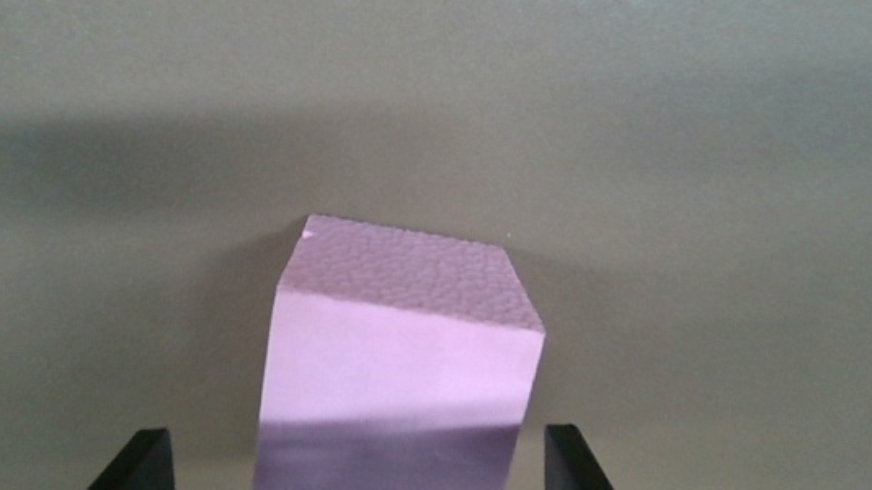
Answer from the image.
Camera distance of the purple block, in cm? Reply in plain English.
Estimated at 12.5 cm.

Please tell me how far I should go up or down in the gripper's frame to center on the purple block. Use cm. Reply in plain English.
The purple block is 3.7 cm up.

Identify whether the purple block is left or right of the gripper in the image. Reply in plain English.
It's right for the purple block.

